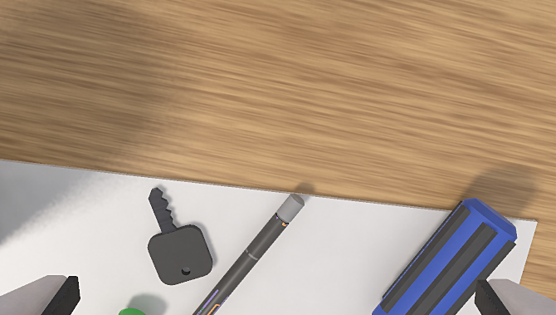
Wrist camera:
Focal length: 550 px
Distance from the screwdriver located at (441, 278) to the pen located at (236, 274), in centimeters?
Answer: 8.5 centimeters
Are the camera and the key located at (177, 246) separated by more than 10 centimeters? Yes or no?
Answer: yes
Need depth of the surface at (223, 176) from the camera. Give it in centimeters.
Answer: 23.4 centimeters
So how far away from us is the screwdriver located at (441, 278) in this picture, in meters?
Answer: 0.221 meters
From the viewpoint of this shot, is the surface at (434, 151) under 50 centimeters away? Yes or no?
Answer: yes
